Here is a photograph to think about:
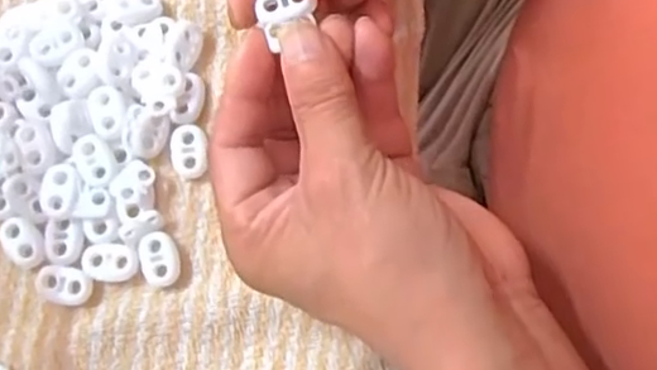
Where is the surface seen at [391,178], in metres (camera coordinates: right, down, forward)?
(0.020, -0.002, 0.233)

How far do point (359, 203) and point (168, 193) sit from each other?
112 mm

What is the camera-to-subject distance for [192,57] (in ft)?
1.043

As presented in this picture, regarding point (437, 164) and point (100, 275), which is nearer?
point (100, 275)

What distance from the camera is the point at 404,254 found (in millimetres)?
227

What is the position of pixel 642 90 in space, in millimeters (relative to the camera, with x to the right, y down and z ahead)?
(106, -32, 251)

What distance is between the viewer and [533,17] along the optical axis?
12.63 inches

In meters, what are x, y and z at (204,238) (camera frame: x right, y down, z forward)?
(-0.051, 0.022, 0.307)

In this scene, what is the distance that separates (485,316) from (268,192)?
3.40 inches

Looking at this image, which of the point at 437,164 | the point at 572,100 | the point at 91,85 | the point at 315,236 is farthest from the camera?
the point at 437,164

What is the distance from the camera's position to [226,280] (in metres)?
0.303

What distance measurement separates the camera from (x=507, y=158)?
1.037 ft

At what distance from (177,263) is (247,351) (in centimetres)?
4.5

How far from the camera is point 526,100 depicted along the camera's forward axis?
0.305m

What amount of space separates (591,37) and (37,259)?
0.234m

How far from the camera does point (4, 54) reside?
0.310 meters

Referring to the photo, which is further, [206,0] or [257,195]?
[206,0]

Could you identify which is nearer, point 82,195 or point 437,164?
point 82,195

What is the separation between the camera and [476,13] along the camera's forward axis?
0.415m

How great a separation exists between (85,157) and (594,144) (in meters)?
0.197

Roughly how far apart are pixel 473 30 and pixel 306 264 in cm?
22.1

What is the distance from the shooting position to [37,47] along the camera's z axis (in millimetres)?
311

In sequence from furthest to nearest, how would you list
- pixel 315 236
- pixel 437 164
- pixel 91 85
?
pixel 437 164 > pixel 91 85 > pixel 315 236
